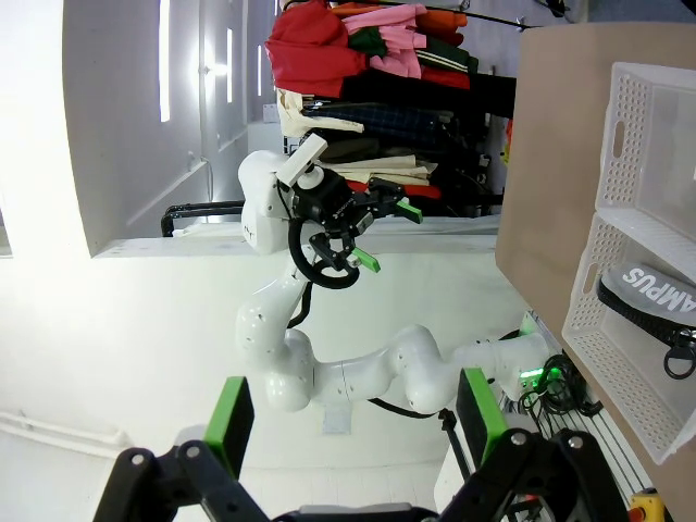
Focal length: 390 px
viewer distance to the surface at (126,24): 1.88 m
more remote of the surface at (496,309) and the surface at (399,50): The surface at (496,309)
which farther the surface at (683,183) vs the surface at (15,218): The surface at (15,218)
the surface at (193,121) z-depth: 3.49 m
